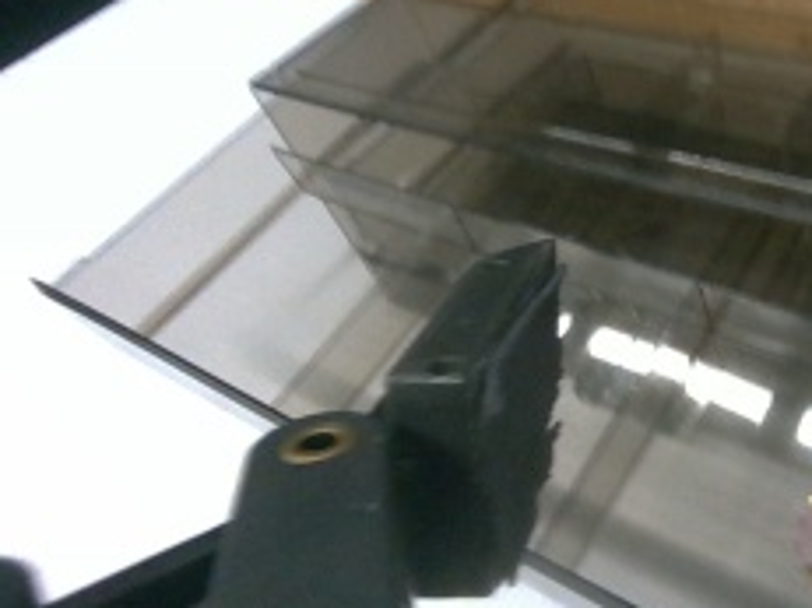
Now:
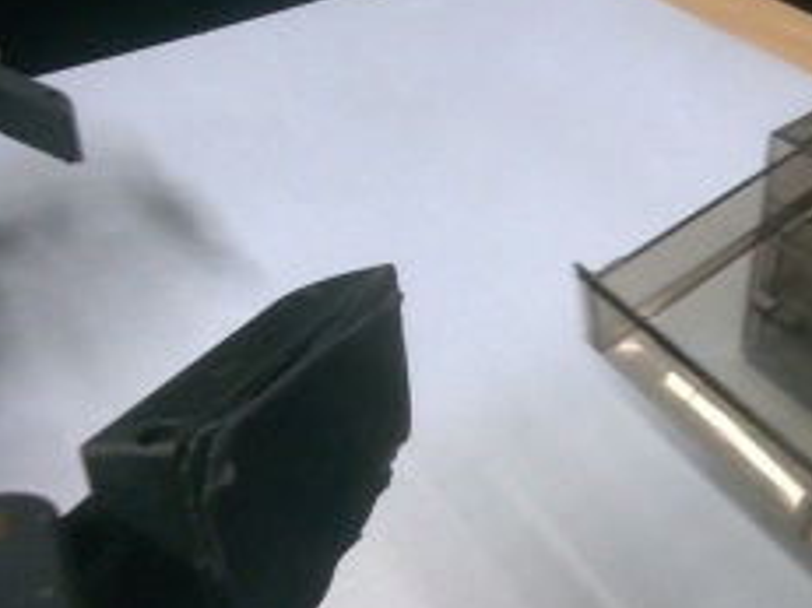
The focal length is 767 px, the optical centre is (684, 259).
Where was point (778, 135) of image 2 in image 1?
[258, 86]
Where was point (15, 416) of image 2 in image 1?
out of view
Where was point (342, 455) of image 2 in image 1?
on the gripper
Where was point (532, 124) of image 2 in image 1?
[183, 156]
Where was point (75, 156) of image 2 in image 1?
out of view
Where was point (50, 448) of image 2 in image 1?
out of view
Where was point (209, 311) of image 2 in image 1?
out of view
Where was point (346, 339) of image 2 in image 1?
on the gripper
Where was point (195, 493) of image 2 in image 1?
on the gripper
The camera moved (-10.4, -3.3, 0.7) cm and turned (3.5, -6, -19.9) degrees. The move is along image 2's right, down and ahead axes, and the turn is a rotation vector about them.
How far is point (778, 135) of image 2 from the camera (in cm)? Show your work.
Match in image 1: (258, 86)
Lens distortion: small
Without the rotation = (258, 86) rotated by (-3.5, 6, 19.9) degrees = (432, 28)
Disparity in x = 432 - 778 = -346 px
Pixels from centre = 432 - 684 = -252 px
Depth = (focal length * move right - pixels from centre * move ahead) / disparity = (767 * (-10.4) - (-252) * 0.7) / (-346) = (-7976.8 - (-176.4)) / (-346) = -7800.4 / (-346) = 22.5 cm
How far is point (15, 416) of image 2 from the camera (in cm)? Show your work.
Match in image 1: out of view, so can't triangulate
Depth ~ 26.4 cm
